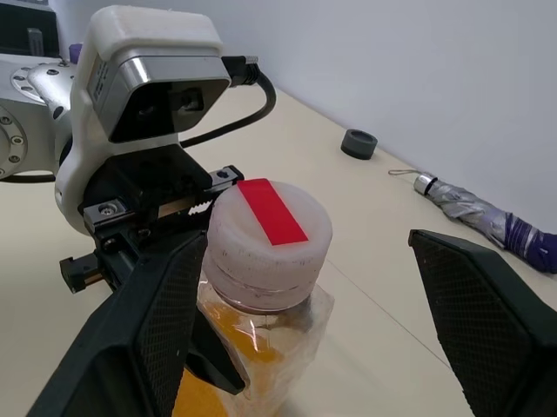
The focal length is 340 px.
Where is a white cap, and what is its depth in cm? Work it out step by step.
Pixel: (271, 268)
Edge pixels: (208, 232), (324, 258)
Span in pixels = √((324 - 208)² + (258 - 232)²) = 119 px
Actual span ≈ 3.8 cm
Distance from the camera = focal length · actual span / span in pixels = 340 · 3.8 / 119 = 10.9 cm
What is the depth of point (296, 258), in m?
0.101
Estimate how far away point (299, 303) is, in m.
0.118
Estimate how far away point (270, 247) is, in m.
0.102
